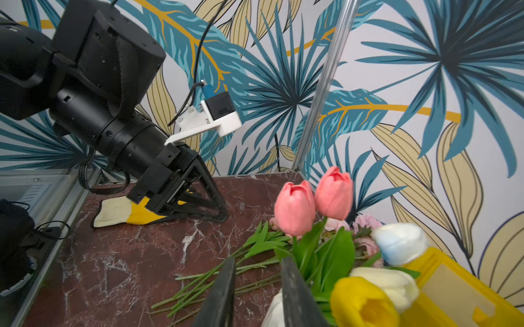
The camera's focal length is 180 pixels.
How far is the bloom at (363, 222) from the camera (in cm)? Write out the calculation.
True size ≈ 6.1 cm
Opposite edges: (352, 225), (377, 220)
Apparent size = √((377 − 352)² + (225 − 220)²) = 25 px
Depth = focal length × true size / apparent size = 180 × 6.1 / 25 = 43.9 cm
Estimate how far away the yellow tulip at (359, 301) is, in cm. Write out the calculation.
True size ≈ 3.7 cm
Opposite edges: (330, 301), (391, 301)
Apparent size = 391 − 330 = 61 px
Depth = focal length × true size / apparent size = 180 × 3.7 / 61 = 10.9 cm
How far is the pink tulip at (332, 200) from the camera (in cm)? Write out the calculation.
True size ≈ 4.1 cm
Opposite edges: (328, 217), (340, 172)
Apparent size = √((340 − 328)² + (217 − 172)²) = 47 px
Depth = focal length × true size / apparent size = 180 × 4.1 / 47 = 15.7 cm
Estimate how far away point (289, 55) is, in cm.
59.3
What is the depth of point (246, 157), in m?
0.75
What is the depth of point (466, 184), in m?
0.36
